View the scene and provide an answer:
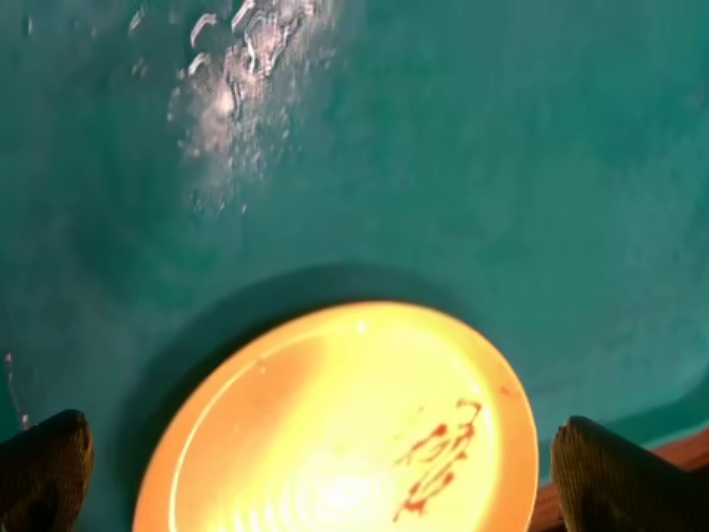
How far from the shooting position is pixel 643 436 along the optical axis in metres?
0.30

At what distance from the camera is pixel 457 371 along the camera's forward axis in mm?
228

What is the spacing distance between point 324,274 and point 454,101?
3.60 inches

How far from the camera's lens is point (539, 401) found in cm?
26.7

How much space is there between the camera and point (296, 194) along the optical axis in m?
0.19

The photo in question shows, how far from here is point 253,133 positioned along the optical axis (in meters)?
0.18

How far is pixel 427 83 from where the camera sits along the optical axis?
0.654 ft

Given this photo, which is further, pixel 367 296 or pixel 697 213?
pixel 697 213

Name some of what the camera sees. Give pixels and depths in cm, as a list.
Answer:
- plate [344,421]: 21.3 cm
- turquoise tray [470,164]: 21.6 cm

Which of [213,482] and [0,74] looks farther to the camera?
[213,482]

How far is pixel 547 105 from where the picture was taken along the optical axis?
22.3 cm

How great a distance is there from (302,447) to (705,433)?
27.9 cm

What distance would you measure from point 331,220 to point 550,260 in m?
0.12

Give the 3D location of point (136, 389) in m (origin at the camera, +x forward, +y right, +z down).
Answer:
(0.185, -0.087, 0.049)

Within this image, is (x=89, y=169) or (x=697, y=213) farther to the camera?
(x=697, y=213)

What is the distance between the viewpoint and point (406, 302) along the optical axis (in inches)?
8.68

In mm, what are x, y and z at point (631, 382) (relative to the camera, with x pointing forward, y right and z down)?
(293, 164, 69)

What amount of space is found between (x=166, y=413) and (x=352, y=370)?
0.08 metres
